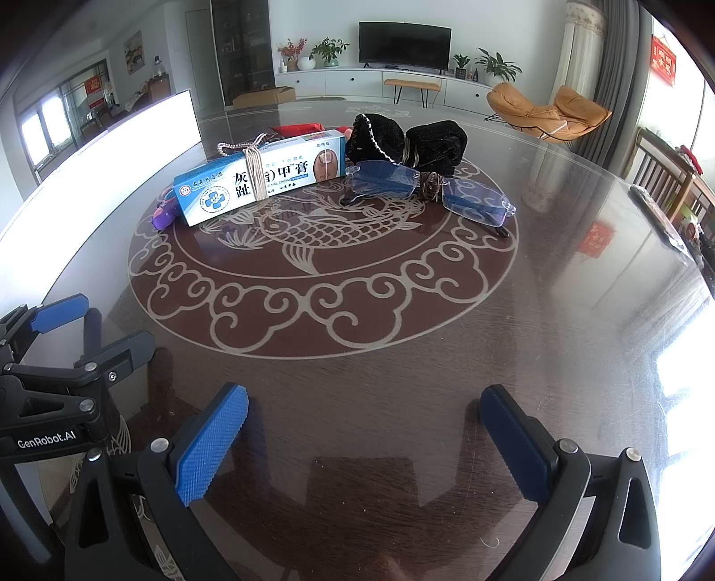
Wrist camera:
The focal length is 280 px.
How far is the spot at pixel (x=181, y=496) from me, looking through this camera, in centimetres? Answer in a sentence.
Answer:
The depth of the spot at pixel (x=181, y=496) is 4.5 centimetres.
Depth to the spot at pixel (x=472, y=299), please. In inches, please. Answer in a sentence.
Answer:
The spot at pixel (x=472, y=299) appears at a camera distance of 5.4 inches.
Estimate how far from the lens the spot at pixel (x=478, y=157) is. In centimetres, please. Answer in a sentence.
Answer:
From the lens, the spot at pixel (x=478, y=157) is about 25.6 centimetres away.
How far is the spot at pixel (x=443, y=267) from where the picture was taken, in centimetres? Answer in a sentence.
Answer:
The z-distance from the camera to the spot at pixel (x=443, y=267) is 15.1 centimetres.
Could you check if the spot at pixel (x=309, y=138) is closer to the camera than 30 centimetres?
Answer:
Yes
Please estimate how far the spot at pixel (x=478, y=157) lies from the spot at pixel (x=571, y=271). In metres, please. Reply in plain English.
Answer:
Straight-line distance, the spot at pixel (x=478, y=157) to the spot at pixel (x=571, y=271): 0.178 metres.
